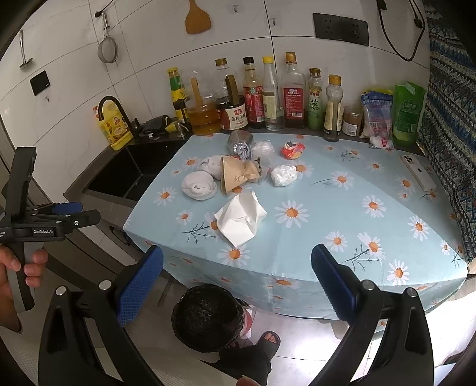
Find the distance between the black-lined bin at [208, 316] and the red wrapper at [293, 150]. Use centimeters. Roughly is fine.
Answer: about 68 cm
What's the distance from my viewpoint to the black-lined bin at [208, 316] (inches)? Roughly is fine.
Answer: about 24 in
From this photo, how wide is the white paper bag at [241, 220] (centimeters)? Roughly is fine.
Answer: about 8 cm
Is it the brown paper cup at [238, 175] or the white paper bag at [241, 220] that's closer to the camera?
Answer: the white paper bag
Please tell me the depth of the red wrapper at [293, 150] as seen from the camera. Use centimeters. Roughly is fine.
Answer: about 42 cm
